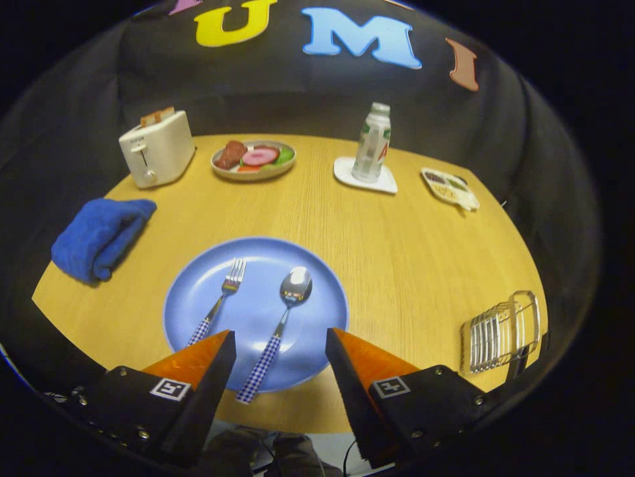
[request] Work out whether the bottle near x=372, y=142 or the fork near x=225, y=291 is the more distant one.
[reply] bottle
[request] Work out whether the white toaster near x=156, y=149 or the small snack dish near x=449, y=187 is the more distant one.
[reply] small snack dish
[request] Work out whether the surface at x=230, y=232 or the round blue plate near x=311, y=311 is the more distant one.
[reply] surface at x=230, y=232
[request] Work out whether the folded blue cloth near x=101, y=237 or the surface at x=436, y=111 is the more distant one.
[reply] surface at x=436, y=111
[request] Work out whether the spoon near x=285, y=311 or the surface at x=290, y=137 is the more distant one.
[reply] surface at x=290, y=137
[request] Work out whether the surface at x=241, y=293 or the surface at x=410, y=140 is the more distant one.
[reply] surface at x=410, y=140
[request] Give the depth of the surface at x=329, y=299 relative to the camera. Measure in cm.
[reply] 23.7
